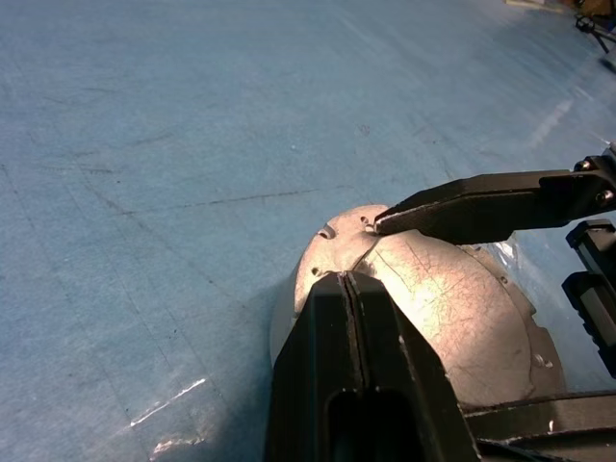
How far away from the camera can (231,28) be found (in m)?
0.273

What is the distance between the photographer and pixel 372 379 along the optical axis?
0.062 metres

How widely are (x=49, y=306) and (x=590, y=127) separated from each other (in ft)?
1.679

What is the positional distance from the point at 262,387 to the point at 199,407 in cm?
2.2

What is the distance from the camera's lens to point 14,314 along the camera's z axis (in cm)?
11.8

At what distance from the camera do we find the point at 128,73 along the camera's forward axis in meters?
0.205

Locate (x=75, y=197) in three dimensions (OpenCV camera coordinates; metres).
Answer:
(-0.093, -0.015, 0.149)

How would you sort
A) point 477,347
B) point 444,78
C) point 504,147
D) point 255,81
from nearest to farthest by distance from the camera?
point 477,347, point 255,81, point 504,147, point 444,78

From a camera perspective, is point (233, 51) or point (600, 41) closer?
point (233, 51)

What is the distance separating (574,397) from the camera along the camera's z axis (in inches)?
3.40

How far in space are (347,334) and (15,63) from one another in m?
0.214

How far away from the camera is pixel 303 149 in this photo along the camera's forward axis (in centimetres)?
21.6

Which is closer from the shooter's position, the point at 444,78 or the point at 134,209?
the point at 134,209

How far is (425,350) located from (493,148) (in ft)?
0.917

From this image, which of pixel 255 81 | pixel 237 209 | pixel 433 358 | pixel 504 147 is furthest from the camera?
pixel 504 147

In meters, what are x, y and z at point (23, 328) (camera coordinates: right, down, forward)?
(-0.089, 0.029, 0.116)

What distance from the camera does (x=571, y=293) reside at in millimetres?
142

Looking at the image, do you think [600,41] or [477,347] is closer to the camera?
[477,347]

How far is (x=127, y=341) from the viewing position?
12.5 centimetres

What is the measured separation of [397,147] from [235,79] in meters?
0.114

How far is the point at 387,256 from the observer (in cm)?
12.4

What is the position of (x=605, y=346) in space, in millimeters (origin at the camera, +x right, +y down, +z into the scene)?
(101, 38, 127)

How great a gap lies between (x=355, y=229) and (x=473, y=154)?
0.645 feet
